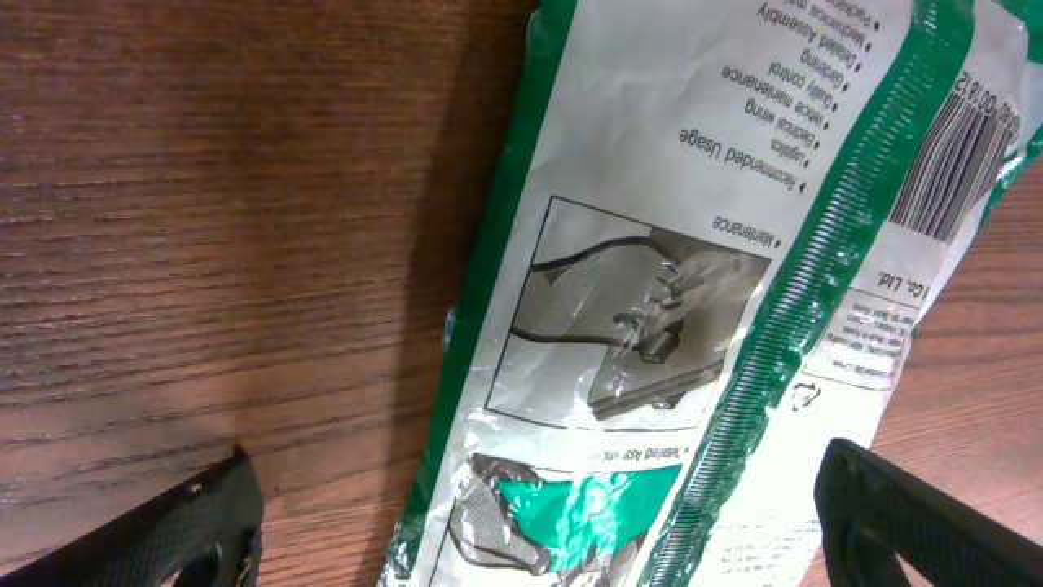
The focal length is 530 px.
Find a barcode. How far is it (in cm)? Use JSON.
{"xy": [950, 178], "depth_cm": 11.4}
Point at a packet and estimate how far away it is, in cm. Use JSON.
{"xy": [770, 149], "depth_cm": 9.4}
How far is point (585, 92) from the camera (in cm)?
8.2
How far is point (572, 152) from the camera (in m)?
0.084
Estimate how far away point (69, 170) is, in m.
0.075
